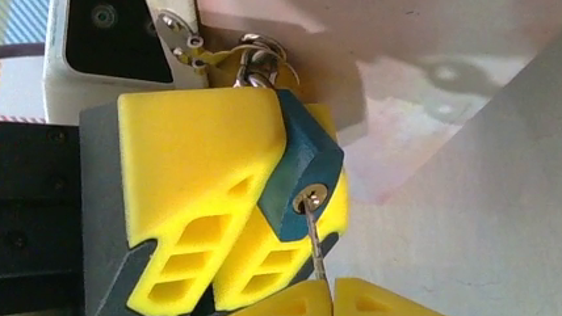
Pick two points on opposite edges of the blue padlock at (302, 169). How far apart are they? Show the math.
True size ≈ 2.8 cm
Endpoints: (289, 242), (312, 115)
Size in pixels = sqrt((312 - 289)^2 + (242 - 115)^2) = 129 px
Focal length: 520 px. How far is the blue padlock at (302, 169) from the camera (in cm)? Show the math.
Distance from the camera = focal length * true size / size in pixels = 520 * 2.8 / 129 = 11.3 cm
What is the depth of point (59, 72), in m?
0.166
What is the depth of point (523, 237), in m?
0.209
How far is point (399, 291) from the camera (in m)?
0.339
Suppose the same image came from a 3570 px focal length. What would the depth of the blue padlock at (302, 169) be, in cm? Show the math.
Distance from the camera = focal length * true size / size in pixels = 3570 * 2.8 / 129 = 77.5 cm
